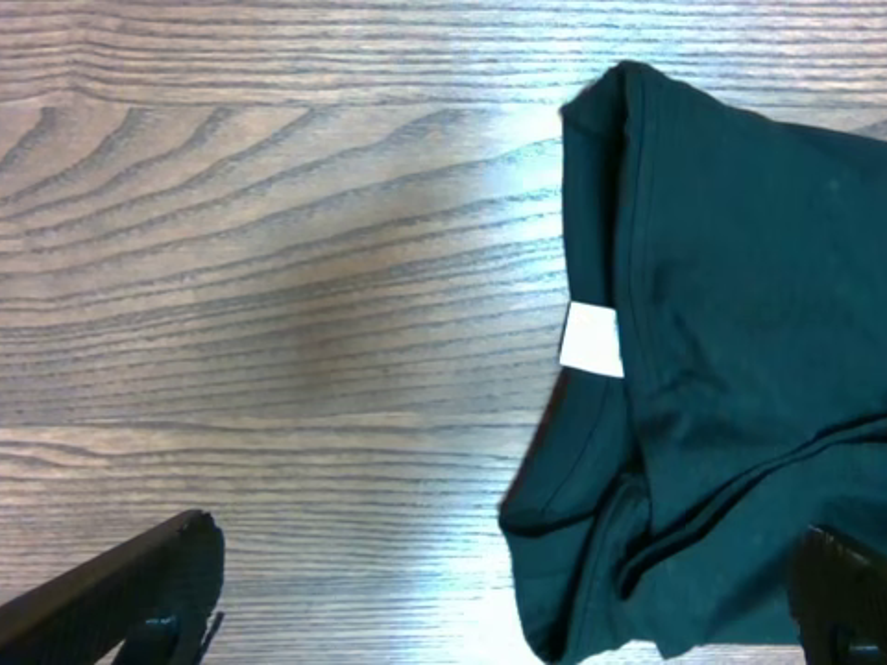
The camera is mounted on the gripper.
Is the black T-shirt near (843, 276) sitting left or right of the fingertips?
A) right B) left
A
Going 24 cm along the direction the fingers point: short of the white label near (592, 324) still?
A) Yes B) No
B
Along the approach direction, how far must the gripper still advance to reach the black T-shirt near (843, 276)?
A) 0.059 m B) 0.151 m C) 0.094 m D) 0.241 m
B
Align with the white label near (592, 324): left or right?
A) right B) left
A
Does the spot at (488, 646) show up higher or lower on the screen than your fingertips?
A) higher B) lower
B
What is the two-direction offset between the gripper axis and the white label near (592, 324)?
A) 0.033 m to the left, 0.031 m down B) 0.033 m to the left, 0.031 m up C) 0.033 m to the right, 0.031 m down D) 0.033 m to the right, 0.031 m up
C
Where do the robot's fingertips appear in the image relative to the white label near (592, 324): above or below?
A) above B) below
B
